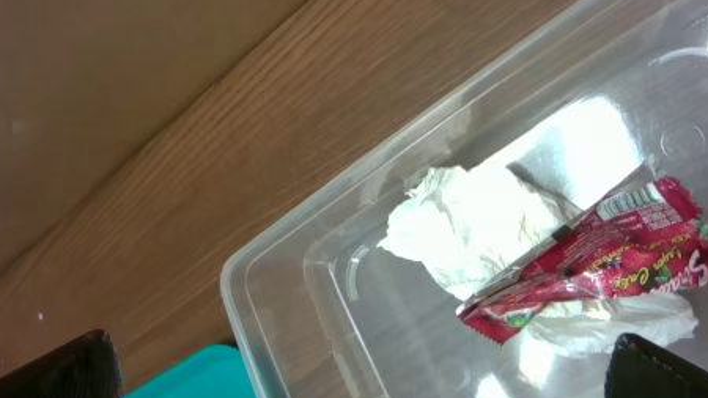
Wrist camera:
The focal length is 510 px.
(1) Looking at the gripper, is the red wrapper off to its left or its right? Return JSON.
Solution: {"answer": "right"}
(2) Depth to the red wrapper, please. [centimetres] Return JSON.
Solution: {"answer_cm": 25}
